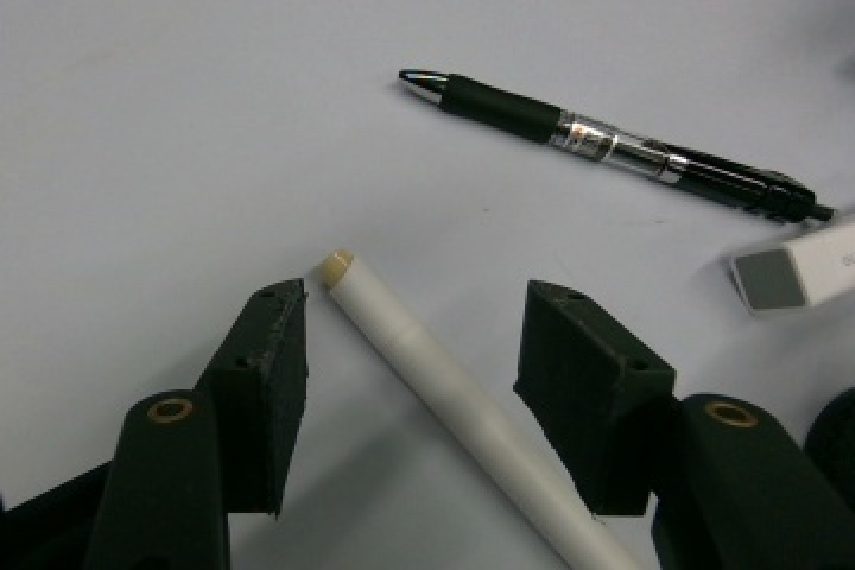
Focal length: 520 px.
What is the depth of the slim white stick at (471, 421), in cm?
13.0
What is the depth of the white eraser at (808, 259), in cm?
14.2
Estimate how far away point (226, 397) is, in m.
0.069
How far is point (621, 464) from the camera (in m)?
0.074
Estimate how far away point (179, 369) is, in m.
0.135
